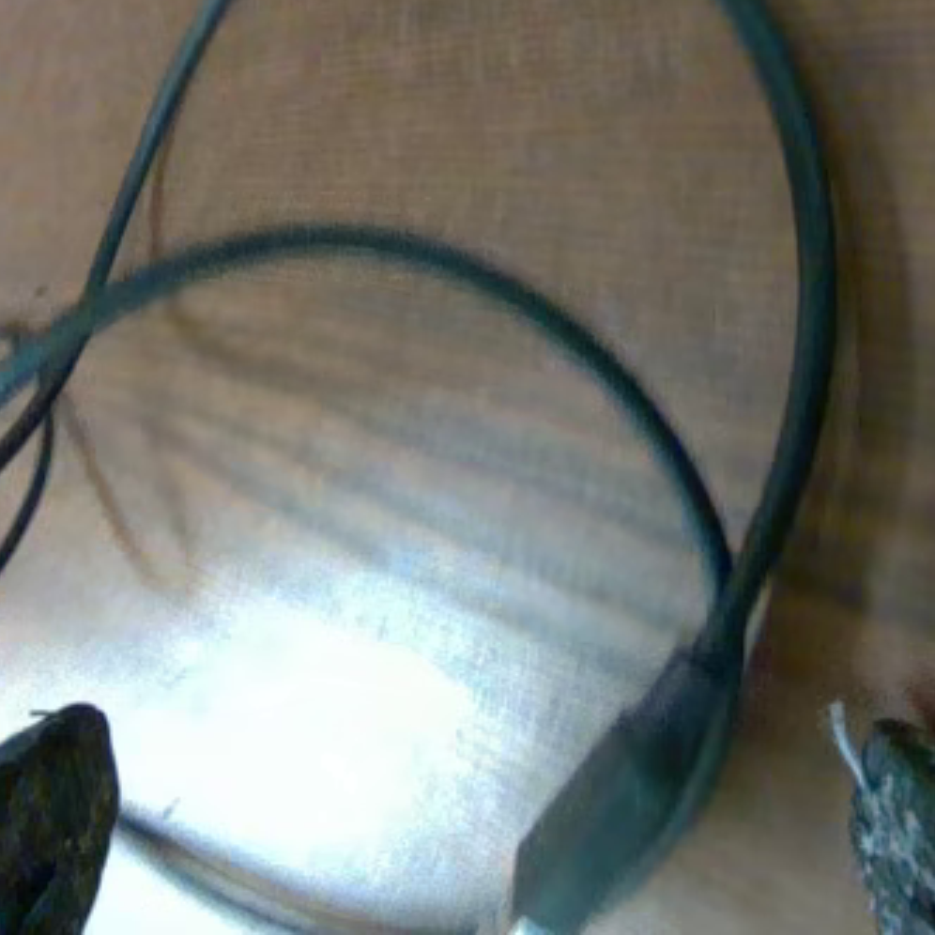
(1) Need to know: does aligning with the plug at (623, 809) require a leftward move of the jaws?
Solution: No.
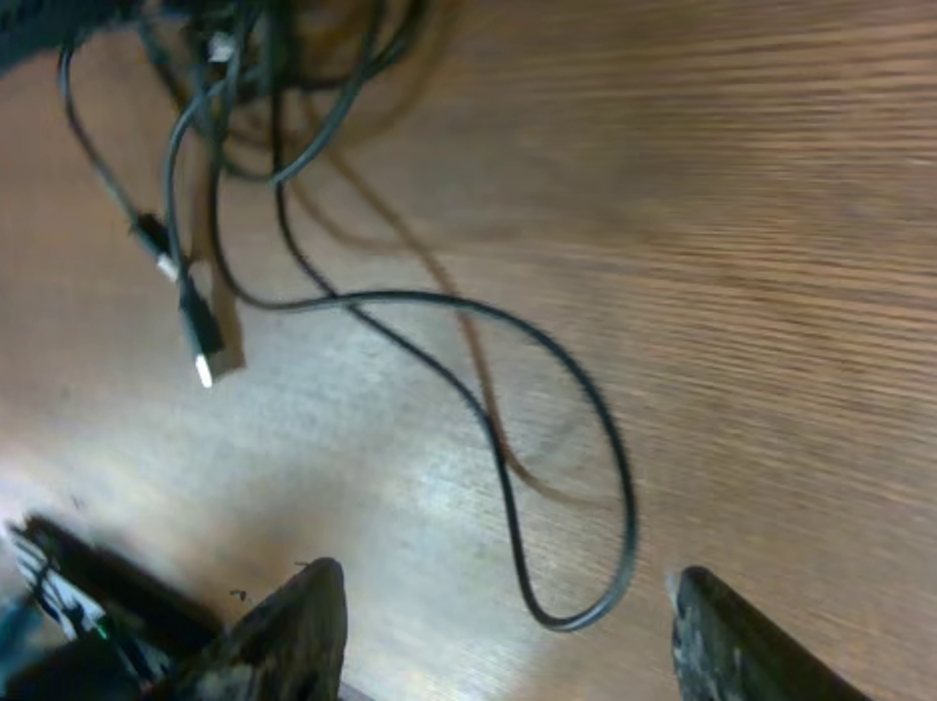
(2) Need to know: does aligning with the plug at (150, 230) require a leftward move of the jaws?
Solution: Yes.
